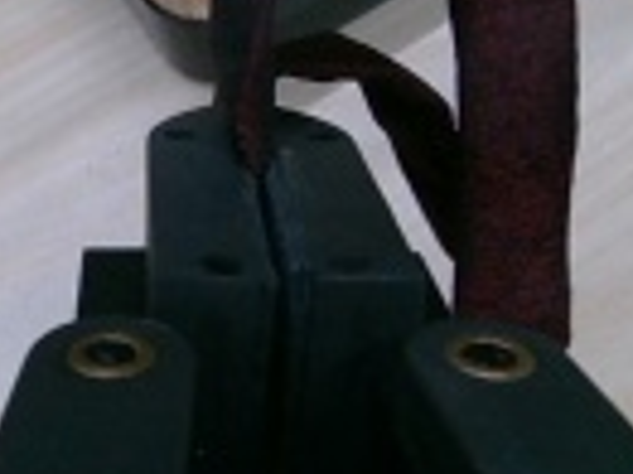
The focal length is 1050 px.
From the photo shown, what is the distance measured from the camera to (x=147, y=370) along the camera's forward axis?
7.5cm

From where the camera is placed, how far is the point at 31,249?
9.88 inches

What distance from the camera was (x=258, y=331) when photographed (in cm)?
8.6

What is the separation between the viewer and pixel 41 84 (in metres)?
0.267

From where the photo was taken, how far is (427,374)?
7.7cm

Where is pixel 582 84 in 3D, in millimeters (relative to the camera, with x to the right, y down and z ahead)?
(62, -37, 260)

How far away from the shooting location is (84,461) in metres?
0.065

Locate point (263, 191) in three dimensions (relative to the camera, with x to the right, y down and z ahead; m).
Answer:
(-0.005, -0.005, 0.102)

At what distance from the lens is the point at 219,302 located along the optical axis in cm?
8.5

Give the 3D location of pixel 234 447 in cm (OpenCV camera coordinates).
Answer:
(-0.7, 1.7, 8.8)

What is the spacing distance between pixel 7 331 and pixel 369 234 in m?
0.172

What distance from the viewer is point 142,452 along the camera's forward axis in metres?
0.066

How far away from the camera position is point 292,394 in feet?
0.286
